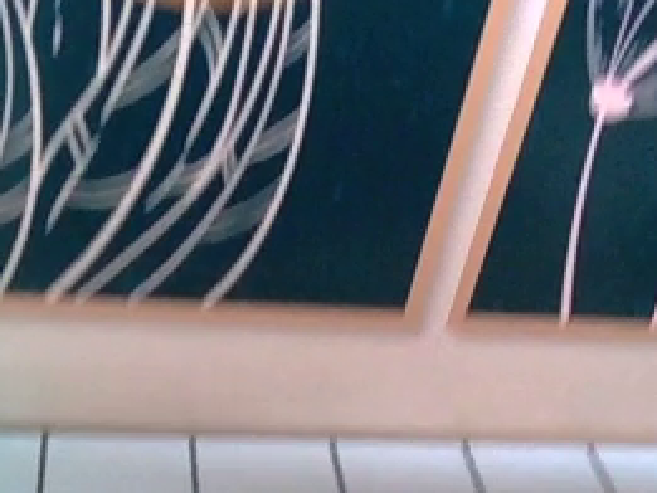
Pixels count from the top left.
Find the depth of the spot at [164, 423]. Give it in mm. Approx. 676 millimetres.
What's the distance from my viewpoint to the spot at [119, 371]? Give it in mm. Approx. 645 millimetres.
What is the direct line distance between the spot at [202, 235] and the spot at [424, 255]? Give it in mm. Approx. 142 millimetres.
